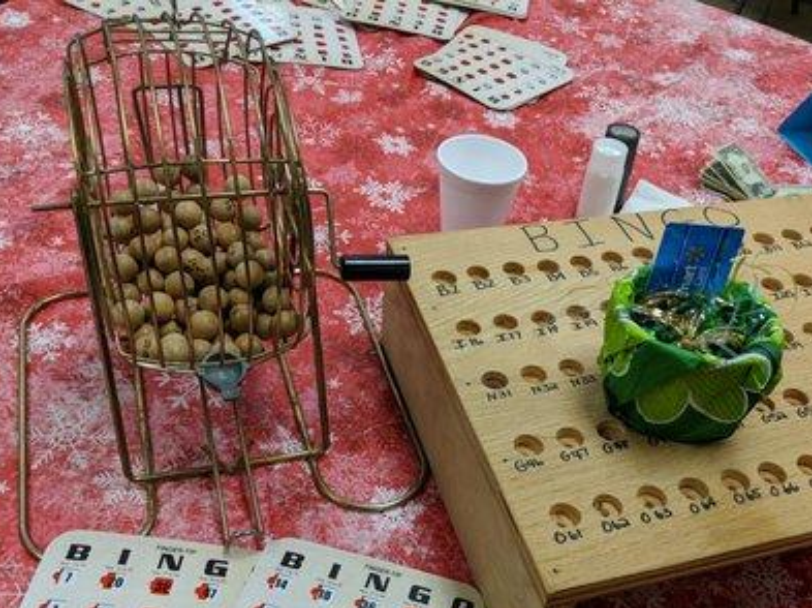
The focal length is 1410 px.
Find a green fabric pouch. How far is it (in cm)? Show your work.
Location: (682, 371)
Edges: (600, 362), (779, 377)
Size in the image = sqrt((779 - 600)^2 + (377 - 362)^2) = 180 px
Actual size ≈ 12.0 cm
Depth = focal length * actual size / size in the image = 1410 * 12.0 / 180 = 94.0 cm
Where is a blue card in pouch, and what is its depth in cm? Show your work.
Location: (695, 259)
Edges: (645, 288), (742, 236)
Size in the image = sqrt((742 - 645)^2 + (288 - 236)^2) = 110 px
Actual size ≈ 7.7 cm
Depth = focal length * actual size / size in the image = 1410 * 7.7 / 110 = 98.7 cm
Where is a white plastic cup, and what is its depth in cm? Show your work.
Location: (478, 180)
Edges: (457, 228), (494, 139)
Size in the image = sqrt((494 - 457)^2 + (228 - 139)^2) = 96 px
Actual size ≈ 8.3 cm
Depth = focal length * actual size / size in the image = 1410 * 8.3 / 96 = 121.9 cm
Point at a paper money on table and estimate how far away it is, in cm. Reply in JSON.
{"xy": [744, 176], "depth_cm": 137.3}
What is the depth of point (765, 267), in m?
1.102
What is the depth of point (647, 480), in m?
0.937
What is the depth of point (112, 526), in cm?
97.9
